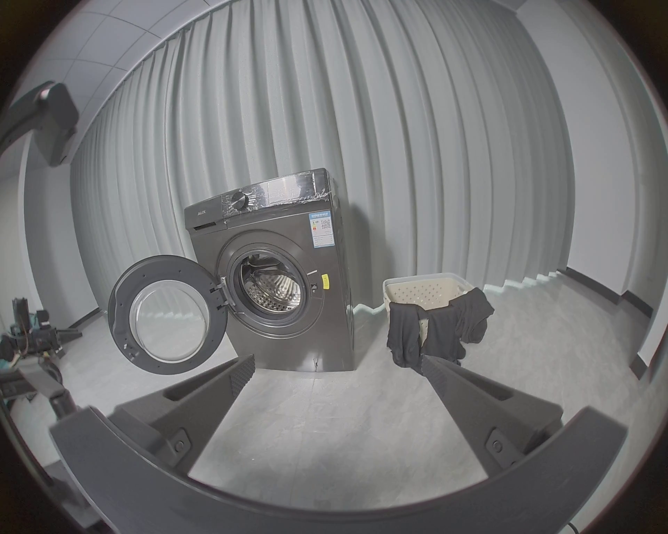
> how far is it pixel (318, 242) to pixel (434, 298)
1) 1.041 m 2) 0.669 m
2) 0.669 m
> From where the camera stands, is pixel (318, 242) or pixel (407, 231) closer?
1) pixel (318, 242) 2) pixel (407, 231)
1) pixel (318, 242)
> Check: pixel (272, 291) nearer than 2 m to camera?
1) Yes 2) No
1) Yes
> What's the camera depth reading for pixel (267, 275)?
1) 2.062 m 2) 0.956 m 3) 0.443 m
2) 0.956 m
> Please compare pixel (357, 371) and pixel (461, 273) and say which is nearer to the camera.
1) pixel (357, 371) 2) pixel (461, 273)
1) pixel (357, 371)
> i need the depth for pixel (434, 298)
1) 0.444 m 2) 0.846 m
2) 0.846 m
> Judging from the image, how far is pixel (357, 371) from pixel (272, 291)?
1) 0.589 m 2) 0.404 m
1) 0.589 m
